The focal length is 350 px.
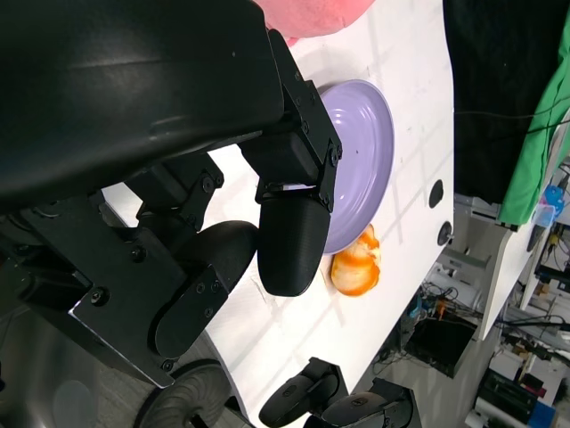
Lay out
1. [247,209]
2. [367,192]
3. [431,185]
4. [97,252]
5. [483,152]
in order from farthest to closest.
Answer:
[483,152] → [431,185] → [367,192] → [247,209] → [97,252]

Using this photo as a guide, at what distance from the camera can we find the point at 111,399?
2.938 feet

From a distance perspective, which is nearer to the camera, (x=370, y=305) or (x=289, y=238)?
(x=289, y=238)

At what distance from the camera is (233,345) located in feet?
1.274

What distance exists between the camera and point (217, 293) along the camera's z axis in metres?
0.104

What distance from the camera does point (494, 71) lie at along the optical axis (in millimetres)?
801

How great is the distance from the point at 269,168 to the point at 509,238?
3.719 feet

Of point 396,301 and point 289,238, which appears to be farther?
point 396,301

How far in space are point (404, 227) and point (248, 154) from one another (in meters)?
0.557

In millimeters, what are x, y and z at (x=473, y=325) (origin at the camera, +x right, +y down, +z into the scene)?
(1203, 734, 2297)

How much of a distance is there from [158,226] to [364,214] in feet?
1.258

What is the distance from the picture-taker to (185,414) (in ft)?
3.635

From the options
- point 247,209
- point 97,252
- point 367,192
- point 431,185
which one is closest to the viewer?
point 97,252

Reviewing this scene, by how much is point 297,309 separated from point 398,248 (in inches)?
10.53

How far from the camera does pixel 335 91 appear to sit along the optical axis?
368 mm

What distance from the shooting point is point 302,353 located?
0.502 m

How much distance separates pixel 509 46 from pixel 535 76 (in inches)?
3.43

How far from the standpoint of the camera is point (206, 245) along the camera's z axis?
0.358 ft

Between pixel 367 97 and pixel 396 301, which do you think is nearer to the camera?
pixel 367 97

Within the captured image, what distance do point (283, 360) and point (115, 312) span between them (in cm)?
43.3

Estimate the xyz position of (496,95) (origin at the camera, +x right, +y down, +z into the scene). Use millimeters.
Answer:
(490, -280, 830)

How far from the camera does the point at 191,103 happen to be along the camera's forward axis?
0.071 metres

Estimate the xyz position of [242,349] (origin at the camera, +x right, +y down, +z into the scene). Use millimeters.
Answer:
(-54, 154, 401)
